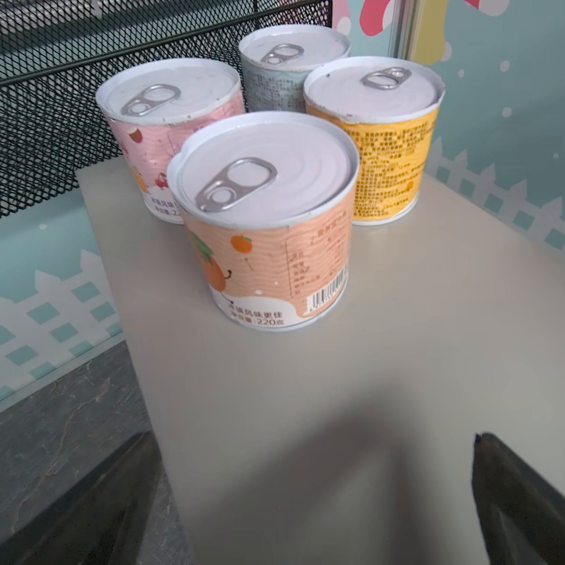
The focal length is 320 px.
Relative to the jaws, the side-to-side position of the pink-labelled can at (167, 123) is sixty-seven millimetres to the left.
From the hand's current position, the orange-labelled can at (270, 220) is to the left.
Along the camera's viewing axis, the orange-labelled can at (270, 220) is one hundred four millimetres out.
In my own camera frame, to point at the pink-labelled can at (167, 123) I have to go up.
Aligning the fingers with the orange-labelled can at (270, 220), as seen in the wrist camera, takes a vertical move of fifty-five millimetres up.
